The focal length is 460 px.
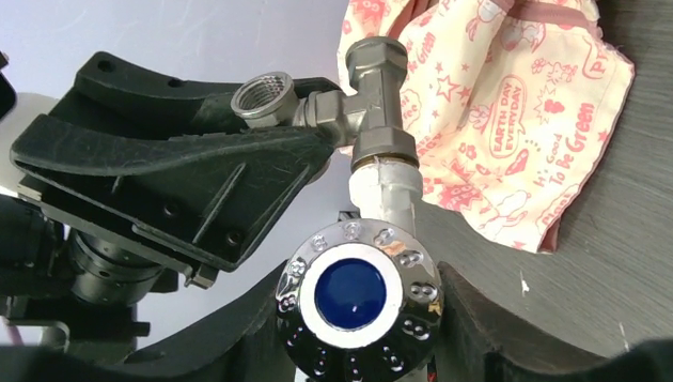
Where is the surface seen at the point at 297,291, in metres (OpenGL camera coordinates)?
(-0.009, -0.025, -0.113)

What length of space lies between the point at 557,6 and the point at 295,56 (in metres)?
0.387

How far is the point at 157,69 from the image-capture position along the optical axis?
61.3 cm

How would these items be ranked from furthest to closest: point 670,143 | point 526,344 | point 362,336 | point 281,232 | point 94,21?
1. point 281,232
2. point 94,21
3. point 670,143
4. point 362,336
5. point 526,344

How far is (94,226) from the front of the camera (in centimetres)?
20.8

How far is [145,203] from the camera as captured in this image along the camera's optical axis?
0.202 meters

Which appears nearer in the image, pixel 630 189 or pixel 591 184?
pixel 630 189

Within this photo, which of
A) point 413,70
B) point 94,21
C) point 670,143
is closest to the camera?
point 670,143

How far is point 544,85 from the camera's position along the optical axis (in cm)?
38.1

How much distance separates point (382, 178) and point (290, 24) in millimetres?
556

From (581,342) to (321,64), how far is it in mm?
506

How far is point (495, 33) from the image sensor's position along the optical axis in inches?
15.75

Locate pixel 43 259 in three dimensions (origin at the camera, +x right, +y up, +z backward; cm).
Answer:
(-15.8, -3.7, -26.0)

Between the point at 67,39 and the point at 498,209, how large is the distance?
0.520 meters

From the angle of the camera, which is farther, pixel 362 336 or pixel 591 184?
pixel 591 184

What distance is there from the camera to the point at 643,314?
30.1 centimetres

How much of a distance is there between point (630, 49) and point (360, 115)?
262 millimetres

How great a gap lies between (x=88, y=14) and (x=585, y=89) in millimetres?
541

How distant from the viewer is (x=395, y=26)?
50.7cm

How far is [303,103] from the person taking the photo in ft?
0.615

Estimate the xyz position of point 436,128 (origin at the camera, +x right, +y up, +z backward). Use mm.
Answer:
(101, 62, -459)

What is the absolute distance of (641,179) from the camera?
1.011 ft

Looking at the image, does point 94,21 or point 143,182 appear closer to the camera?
point 143,182
